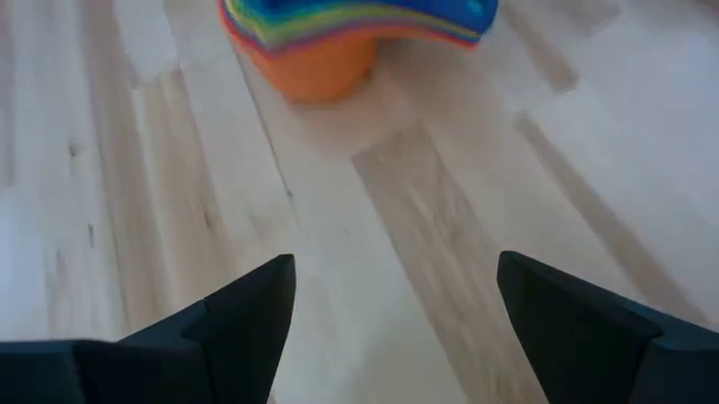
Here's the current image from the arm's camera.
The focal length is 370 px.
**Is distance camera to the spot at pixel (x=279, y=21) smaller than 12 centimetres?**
no

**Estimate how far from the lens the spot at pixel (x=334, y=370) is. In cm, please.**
17.5

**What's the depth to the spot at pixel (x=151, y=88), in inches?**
11.5

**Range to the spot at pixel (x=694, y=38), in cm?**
19.5

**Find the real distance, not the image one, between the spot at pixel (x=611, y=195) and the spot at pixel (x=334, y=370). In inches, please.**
6.3

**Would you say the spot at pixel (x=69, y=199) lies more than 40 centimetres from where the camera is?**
no

